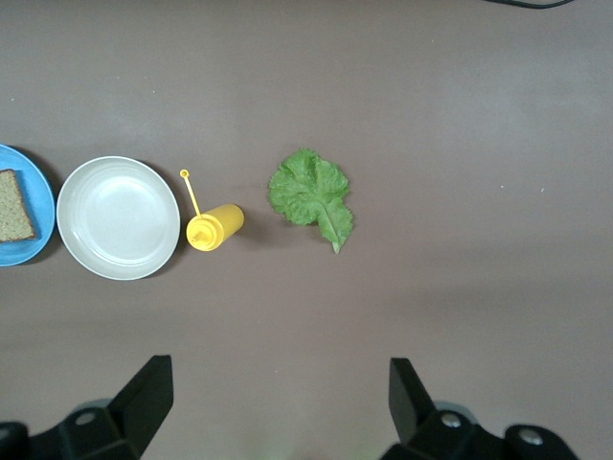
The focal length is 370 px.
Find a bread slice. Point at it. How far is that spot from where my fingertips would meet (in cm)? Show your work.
Where the fingertips would meet: pixel (284, 366), depth: about 16.4 cm
Bread slice: pixel (15, 224), depth: about 58.8 cm
Ahead = object depth - fingertip depth = 58.8 - 16.4 = 42.4 cm
Right of the fingertips: about -45.9 cm
Down from the fingertips: about -7.1 cm
Distance = sqrt(ahead^2 + right^2 + down^2) = sqrt(42.4^2 + (-45.9)^2 + (-7.1)^2) = 62.9 cm
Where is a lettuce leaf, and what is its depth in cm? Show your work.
Location: (309, 186)
Edge pixels: (278, 169), (351, 219)
Apparent size = sqrt((351 - 278)^2 + (219 - 169)^2) = 88 px
Physical size: about 14.0 cm
Depth = focal length * physical size / apparent size = 370 * 14.0 / 88 = 58.9 cm
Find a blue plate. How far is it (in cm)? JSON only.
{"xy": [39, 200], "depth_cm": 59.2}
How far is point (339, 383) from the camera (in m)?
0.65
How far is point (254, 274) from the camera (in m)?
0.62
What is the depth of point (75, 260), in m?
0.62
